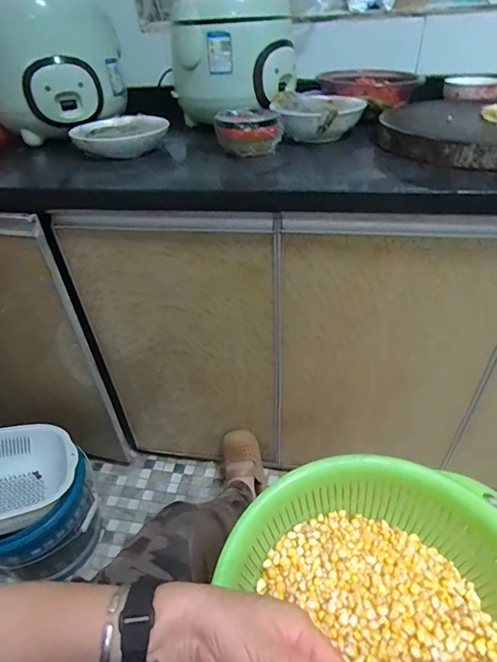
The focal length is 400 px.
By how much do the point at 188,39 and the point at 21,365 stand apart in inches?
31.49

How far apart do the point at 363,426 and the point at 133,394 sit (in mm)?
584

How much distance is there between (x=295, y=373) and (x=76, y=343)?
51.2 cm

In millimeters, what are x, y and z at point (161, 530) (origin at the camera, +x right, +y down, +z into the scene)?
(-125, 289, 576)

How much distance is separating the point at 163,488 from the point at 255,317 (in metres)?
0.61

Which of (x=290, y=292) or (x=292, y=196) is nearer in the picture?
(x=292, y=196)

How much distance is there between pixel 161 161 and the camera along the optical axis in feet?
2.52

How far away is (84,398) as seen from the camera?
40.69 inches

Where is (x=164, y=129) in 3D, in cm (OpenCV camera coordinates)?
(-16.2, -38.9, 76.7)

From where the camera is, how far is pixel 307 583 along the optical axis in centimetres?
41.4

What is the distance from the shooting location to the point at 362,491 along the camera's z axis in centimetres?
46.8

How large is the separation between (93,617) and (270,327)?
21.86 inches

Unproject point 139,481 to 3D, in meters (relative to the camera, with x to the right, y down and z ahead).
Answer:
(-0.307, 0.423, 1.119)

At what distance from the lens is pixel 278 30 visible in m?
0.76

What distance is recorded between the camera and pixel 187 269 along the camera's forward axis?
765 mm

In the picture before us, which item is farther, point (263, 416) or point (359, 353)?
point (263, 416)

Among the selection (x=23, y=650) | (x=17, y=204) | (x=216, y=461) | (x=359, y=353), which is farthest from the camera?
(x=216, y=461)

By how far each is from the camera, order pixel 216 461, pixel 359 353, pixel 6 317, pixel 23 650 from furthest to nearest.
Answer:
pixel 216 461
pixel 6 317
pixel 359 353
pixel 23 650

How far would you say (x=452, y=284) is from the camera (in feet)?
2.15

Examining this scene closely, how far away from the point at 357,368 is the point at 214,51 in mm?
662

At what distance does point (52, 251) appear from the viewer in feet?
2.48

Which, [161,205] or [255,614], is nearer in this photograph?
[255,614]

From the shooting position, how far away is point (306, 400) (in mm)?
881
